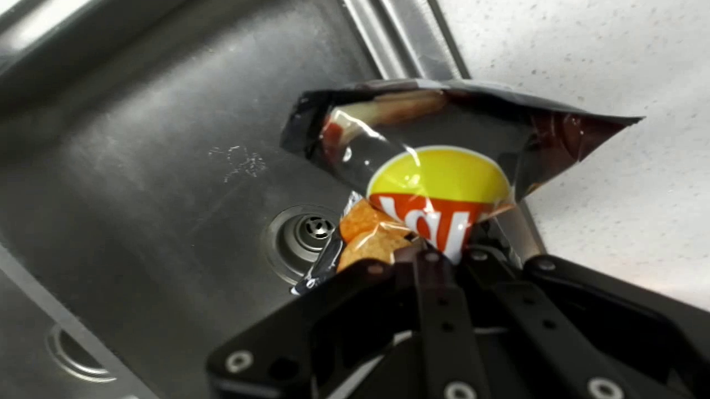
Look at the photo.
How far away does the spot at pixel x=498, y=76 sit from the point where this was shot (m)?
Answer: Roughly 0.266 meters from the viewpoint.
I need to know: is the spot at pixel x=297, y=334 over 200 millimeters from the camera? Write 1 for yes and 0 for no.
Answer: 0
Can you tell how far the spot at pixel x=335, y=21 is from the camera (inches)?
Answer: Looks like 14.6 inches.
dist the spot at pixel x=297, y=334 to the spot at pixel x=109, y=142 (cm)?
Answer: It's about 43.8 centimeters.
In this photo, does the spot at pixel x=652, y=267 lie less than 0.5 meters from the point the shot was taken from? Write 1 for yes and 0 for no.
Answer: 1
